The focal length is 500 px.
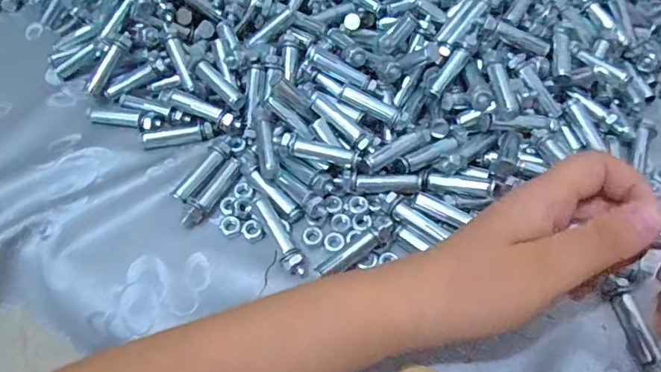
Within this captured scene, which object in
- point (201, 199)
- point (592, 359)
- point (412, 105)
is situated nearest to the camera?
point (592, 359)

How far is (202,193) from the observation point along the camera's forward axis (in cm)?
32.7

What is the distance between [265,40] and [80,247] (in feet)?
0.629

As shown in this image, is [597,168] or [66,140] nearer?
[597,168]

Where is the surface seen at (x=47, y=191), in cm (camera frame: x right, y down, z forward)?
(-18.8, 0.4, 33.2)

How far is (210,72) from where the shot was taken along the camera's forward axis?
0.353 meters

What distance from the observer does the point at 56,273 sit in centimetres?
30.4

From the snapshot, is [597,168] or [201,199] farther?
[201,199]

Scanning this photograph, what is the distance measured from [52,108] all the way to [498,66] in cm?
31.9

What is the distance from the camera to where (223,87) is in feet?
1.133

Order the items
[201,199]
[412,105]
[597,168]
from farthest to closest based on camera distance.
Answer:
[412,105], [201,199], [597,168]

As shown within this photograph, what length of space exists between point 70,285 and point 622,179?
30.4cm

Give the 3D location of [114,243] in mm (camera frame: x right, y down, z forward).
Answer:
(-134, 36, 310)

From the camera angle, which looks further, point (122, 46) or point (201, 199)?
point (122, 46)

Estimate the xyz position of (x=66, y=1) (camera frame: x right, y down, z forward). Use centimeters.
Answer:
(-20.6, -14.4, 39.1)

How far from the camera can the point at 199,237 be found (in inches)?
12.44

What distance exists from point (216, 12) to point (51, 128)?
145 millimetres

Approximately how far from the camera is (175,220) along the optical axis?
31.8 centimetres

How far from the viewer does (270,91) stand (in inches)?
13.79

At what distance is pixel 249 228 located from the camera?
0.317 m

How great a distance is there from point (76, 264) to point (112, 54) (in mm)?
159

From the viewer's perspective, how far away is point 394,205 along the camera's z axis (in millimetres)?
313

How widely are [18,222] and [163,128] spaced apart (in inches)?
4.26
